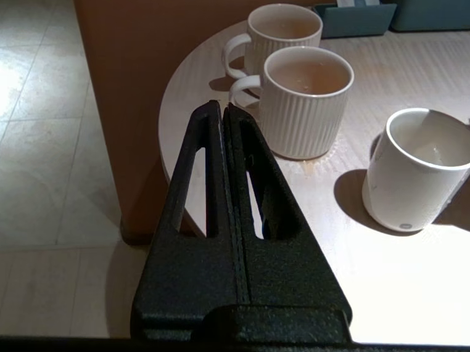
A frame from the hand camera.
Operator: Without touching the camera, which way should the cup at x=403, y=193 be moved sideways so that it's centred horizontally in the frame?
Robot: Left
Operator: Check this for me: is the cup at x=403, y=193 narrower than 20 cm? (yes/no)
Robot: Yes
